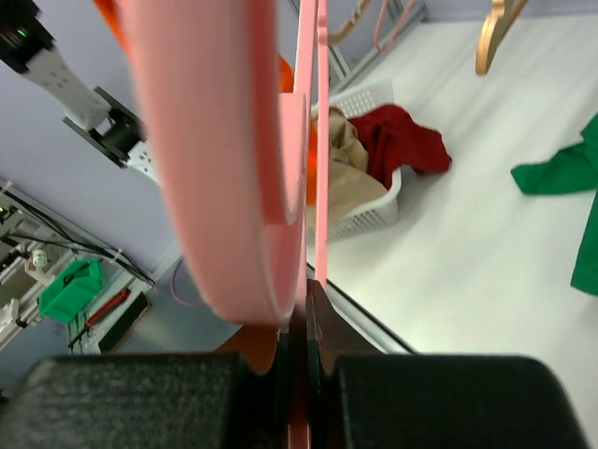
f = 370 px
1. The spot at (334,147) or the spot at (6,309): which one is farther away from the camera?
spot at (6,309)
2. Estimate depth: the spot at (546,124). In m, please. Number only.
0.594
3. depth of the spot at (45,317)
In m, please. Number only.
1.199
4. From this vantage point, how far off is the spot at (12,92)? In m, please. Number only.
0.679
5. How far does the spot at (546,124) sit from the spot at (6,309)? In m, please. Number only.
1.665
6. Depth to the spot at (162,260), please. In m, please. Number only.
0.977
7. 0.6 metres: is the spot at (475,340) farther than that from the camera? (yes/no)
No.
